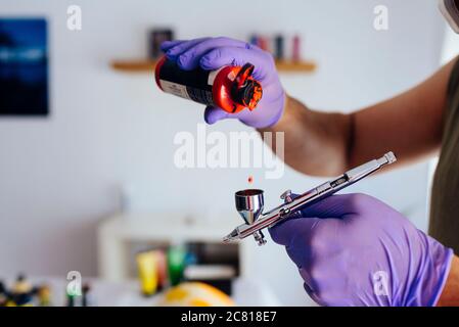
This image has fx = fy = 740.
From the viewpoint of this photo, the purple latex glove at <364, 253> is 23.2 inches away.
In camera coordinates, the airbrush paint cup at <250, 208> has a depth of 23.2 inches.
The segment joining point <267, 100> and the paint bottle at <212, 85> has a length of 5.0 inches.
